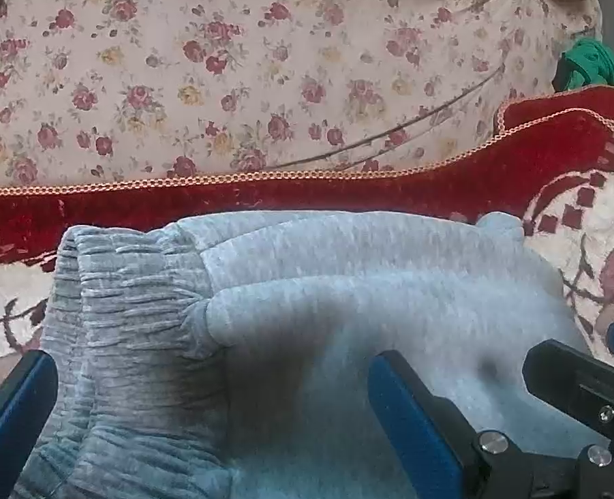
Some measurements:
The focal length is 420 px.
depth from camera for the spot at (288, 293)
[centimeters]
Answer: 14.2 cm
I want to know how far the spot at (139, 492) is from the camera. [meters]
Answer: 0.097 m
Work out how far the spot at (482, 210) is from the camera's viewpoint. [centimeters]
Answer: 48.2 cm
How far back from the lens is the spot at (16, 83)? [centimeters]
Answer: 36.6 cm
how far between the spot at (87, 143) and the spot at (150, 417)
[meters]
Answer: 0.375 m
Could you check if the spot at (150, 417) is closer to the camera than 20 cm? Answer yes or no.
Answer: yes
